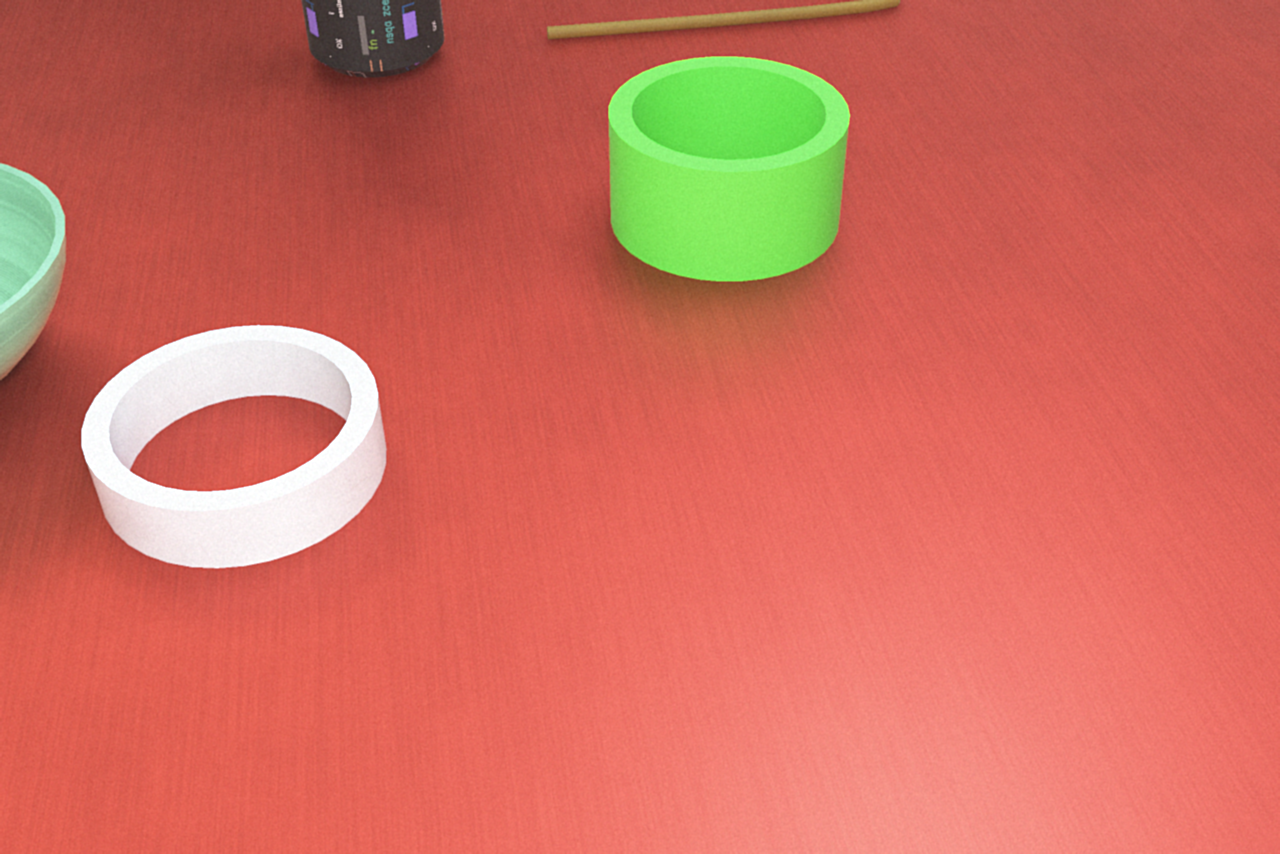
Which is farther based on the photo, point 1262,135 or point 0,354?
point 1262,135

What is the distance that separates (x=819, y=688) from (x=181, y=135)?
407mm

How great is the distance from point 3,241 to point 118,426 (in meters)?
0.120

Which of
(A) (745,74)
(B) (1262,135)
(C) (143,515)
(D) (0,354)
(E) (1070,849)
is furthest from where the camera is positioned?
(B) (1262,135)

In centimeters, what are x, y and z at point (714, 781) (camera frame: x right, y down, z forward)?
(2.0, 9.3, 37.9)

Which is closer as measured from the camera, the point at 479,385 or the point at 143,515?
the point at 143,515

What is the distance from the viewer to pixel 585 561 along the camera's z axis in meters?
0.441

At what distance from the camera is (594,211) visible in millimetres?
595

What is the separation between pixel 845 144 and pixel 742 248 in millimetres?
58

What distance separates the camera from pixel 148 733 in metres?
0.392

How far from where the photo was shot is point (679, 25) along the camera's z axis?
72.2 centimetres

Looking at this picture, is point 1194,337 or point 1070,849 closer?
point 1070,849

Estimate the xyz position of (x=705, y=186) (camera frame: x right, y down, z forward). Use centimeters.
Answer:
(2.4, -8.8, 53.0)

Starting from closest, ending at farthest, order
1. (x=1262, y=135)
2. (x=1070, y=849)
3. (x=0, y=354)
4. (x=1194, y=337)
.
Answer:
(x=1070, y=849), (x=0, y=354), (x=1194, y=337), (x=1262, y=135)

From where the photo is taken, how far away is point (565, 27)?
715mm

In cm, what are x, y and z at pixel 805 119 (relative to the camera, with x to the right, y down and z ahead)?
(6.7, -12.5, 58.4)

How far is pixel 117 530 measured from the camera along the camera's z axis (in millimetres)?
449

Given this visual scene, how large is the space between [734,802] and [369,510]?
0.156m

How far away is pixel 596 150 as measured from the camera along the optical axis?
2.079 feet

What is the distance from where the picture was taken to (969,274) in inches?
21.99

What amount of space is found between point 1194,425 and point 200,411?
34.0 centimetres

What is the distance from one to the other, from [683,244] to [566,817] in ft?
0.817

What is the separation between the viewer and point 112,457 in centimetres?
44.2
